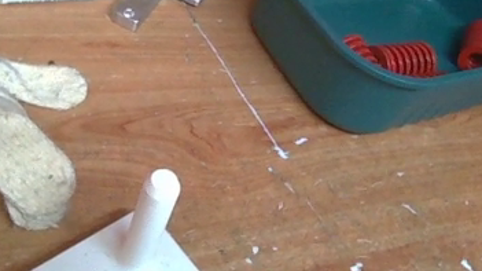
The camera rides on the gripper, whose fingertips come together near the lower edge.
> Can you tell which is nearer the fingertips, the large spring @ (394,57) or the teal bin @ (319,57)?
The teal bin.
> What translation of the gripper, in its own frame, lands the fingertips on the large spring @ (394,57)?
Right by 0.108 m, then down by 0.081 m, then forward by 0.281 m.
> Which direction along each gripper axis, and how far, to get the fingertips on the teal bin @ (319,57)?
Right by 0.046 m, then down by 0.059 m, then forward by 0.229 m.
